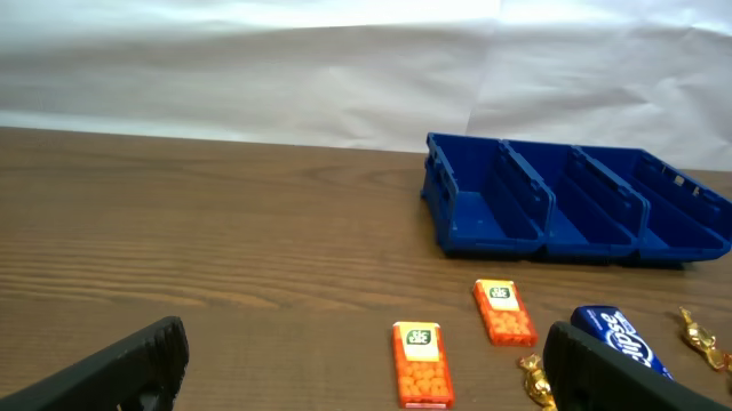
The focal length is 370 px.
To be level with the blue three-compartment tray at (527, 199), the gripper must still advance 29.7 centimetres.
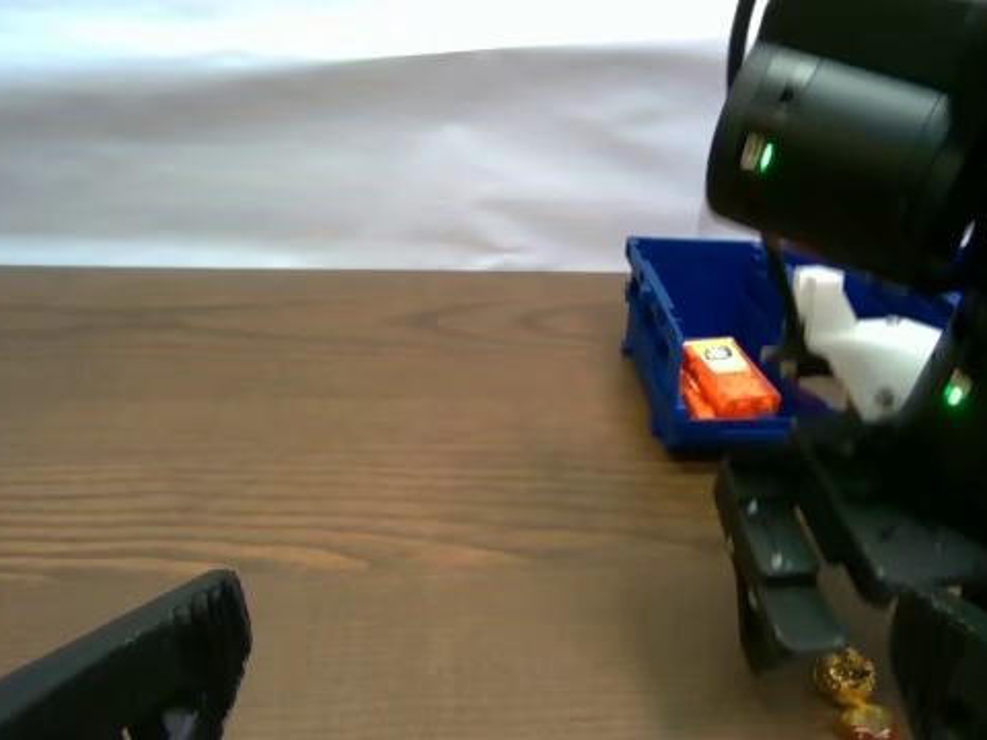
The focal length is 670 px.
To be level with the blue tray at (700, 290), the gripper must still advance 40.9 centimetres.
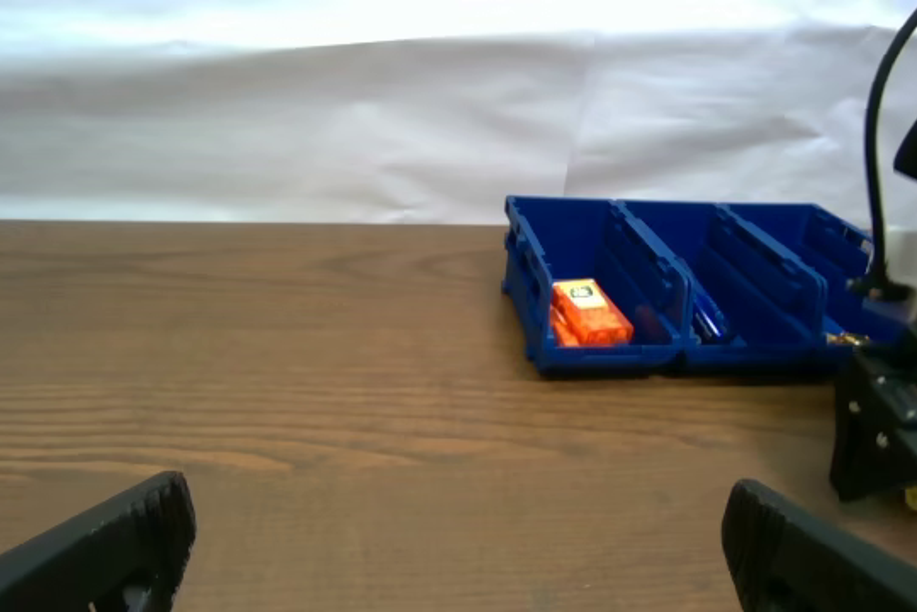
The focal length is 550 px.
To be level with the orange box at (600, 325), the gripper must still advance 27.4 centimetres.
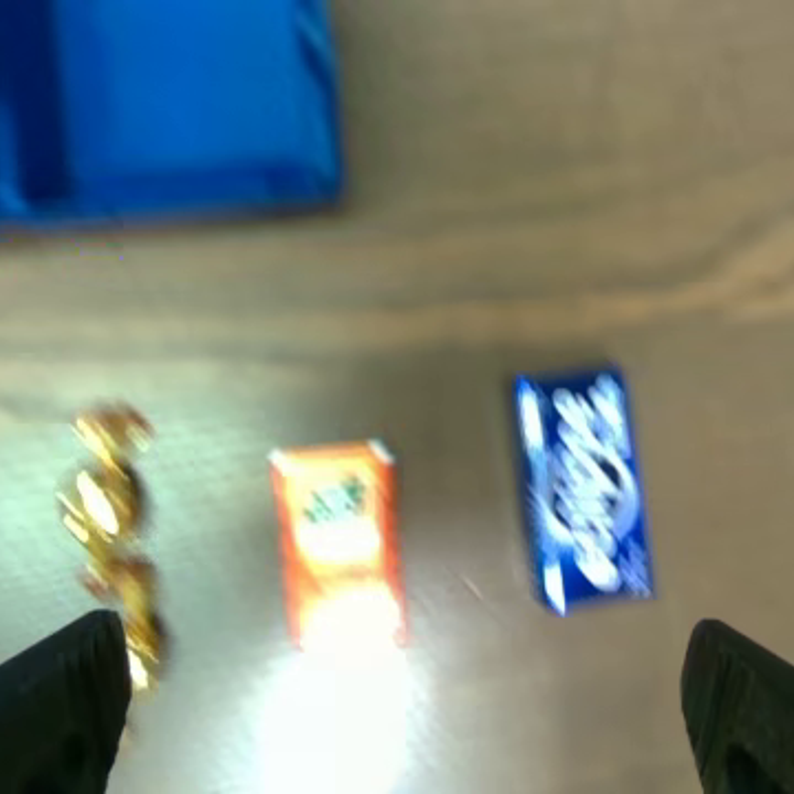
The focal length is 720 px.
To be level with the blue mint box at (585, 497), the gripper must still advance 12.8 centimetres.
